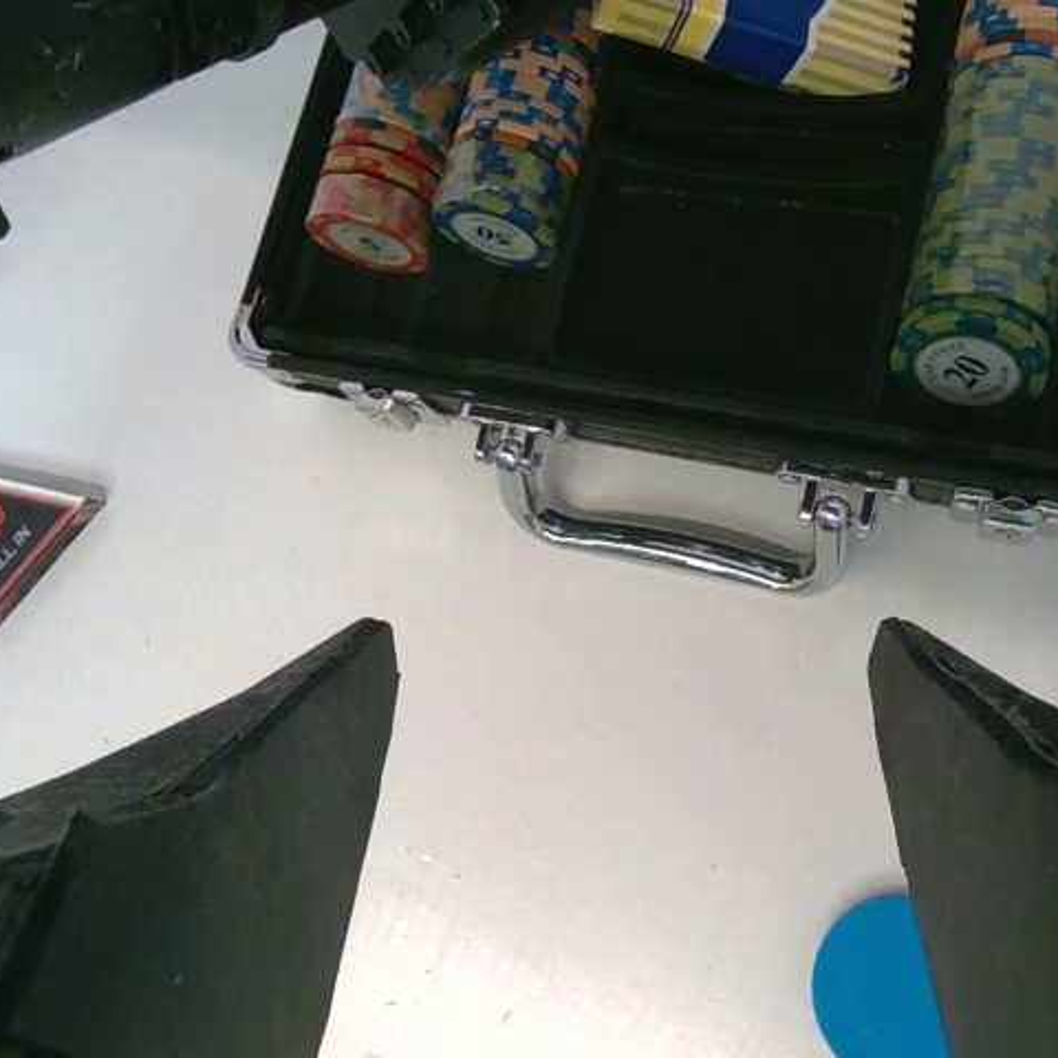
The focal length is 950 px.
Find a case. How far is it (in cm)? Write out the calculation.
Location: (693, 342)
Opposite edges: (796, 98), (796, 589)
Size in pixels = 589 − 98 = 491 px
Real size ≈ 14.9 cm
Depth = focal length × real size ÷ size in pixels = 950 × 14.9 ÷ 491 = 28.8 cm
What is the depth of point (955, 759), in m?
0.109
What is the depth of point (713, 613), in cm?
28.4
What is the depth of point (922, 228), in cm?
25.4
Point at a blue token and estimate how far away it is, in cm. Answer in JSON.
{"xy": [873, 990], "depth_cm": 25.2}
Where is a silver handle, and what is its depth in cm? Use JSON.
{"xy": [717, 552], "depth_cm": 27.9}
